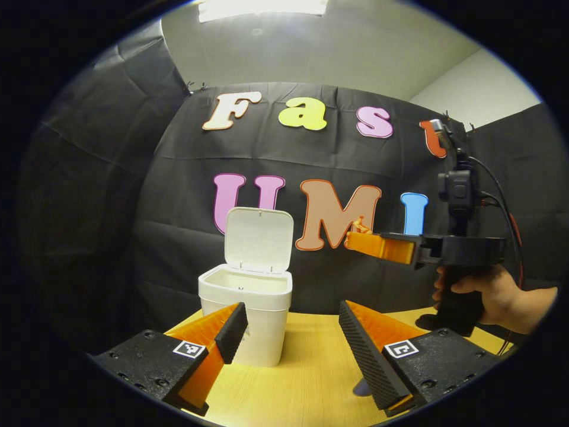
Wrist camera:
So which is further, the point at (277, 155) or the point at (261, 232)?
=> point at (277, 155)
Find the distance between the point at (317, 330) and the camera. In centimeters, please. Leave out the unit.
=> 52.5
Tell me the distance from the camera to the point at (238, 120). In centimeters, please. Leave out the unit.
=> 77.7
